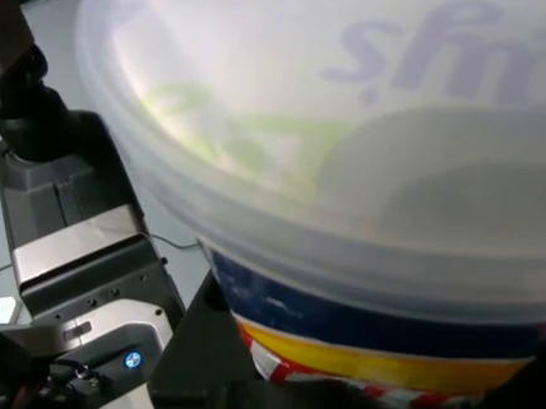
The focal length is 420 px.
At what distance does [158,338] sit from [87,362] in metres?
0.07

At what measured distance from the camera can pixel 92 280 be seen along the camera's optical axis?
1.598ft

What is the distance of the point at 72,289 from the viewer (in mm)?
483

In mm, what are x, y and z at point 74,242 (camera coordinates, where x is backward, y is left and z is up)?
(-499, 220, -43)

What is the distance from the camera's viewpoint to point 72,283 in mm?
483

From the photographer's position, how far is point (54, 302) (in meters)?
0.48

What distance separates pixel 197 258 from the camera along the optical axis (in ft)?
4.58

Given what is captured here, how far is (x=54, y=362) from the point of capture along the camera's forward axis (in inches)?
16.35

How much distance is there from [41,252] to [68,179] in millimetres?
101

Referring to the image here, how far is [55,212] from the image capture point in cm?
52.5

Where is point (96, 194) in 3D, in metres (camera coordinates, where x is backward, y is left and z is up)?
(-0.534, 0.211, 0.012)

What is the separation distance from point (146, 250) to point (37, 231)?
0.410 feet

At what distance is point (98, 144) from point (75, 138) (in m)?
0.03

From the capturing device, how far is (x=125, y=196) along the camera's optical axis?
1.747 feet

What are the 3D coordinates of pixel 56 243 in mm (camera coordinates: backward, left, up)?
(-501, 239, -44)

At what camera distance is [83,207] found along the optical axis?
526 mm

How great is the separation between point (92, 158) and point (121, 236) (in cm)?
13.0
